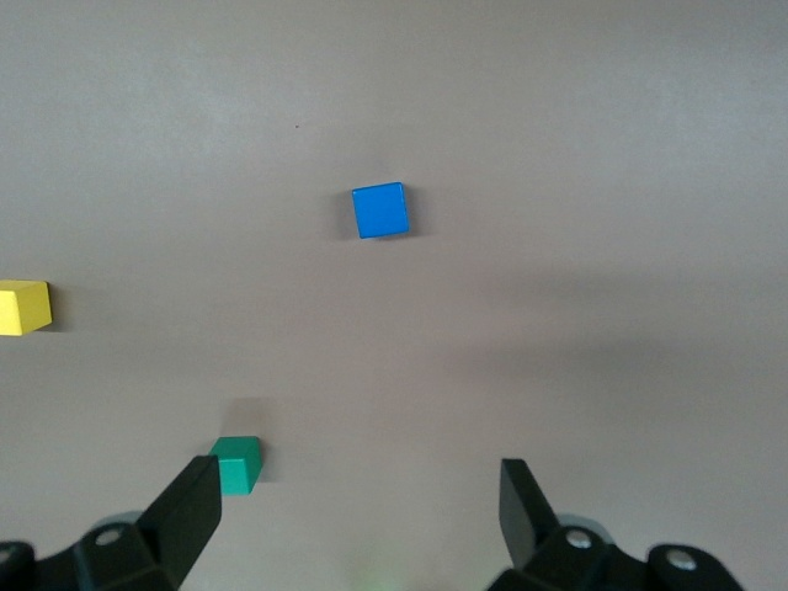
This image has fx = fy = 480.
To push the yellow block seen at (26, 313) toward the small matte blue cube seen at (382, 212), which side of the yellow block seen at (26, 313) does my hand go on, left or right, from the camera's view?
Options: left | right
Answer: left
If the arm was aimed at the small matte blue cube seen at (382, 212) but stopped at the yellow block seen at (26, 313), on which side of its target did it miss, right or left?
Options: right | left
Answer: left
